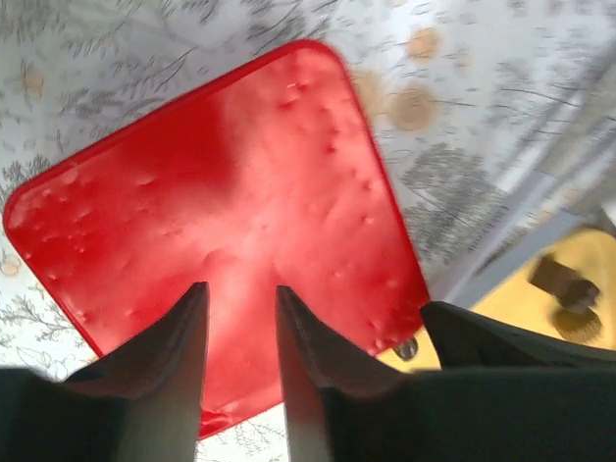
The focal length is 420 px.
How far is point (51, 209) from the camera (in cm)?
20.1
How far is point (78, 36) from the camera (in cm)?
23.5
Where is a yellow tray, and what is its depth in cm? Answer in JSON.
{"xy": [518, 304], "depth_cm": 33.6}
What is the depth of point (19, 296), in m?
0.281
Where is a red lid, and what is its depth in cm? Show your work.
Position in the image: (231, 195)
Opposite edges: (76, 326), (383, 173)
Apparent span = √((383 - 76)² + (326 - 173)²) = 343 px
Physical span ≈ 17.8 cm
Depth = focal length × physical span / apparent span = 420 × 17.8 / 343 = 21.8 cm
